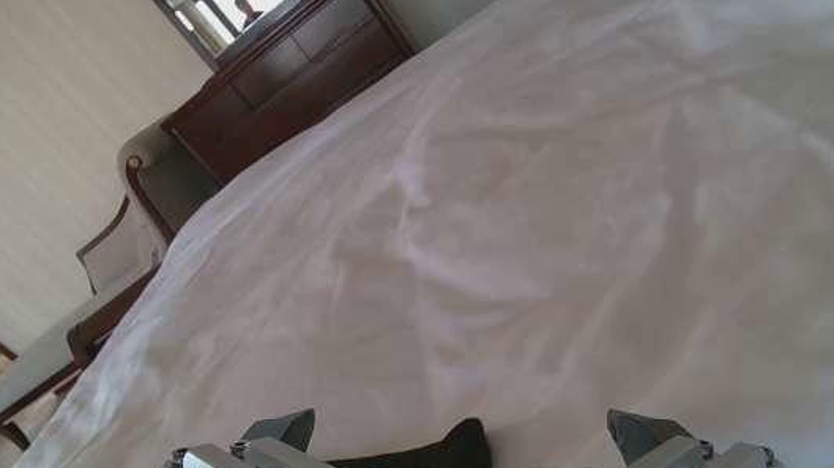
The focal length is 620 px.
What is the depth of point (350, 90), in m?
2.83
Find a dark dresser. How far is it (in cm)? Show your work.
Pixel: (336, 43)
Endpoints: (188, 148), (383, 9)
Apparent size = √((383 − 188)² + (148 − 9)²) = 239 px
Real size ≈ 112.5 cm
Depth = focal length × real size / apparent size = 620 × 112.5 / 239 = 291.8 cm
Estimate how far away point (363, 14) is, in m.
2.68
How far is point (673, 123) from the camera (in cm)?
40.6
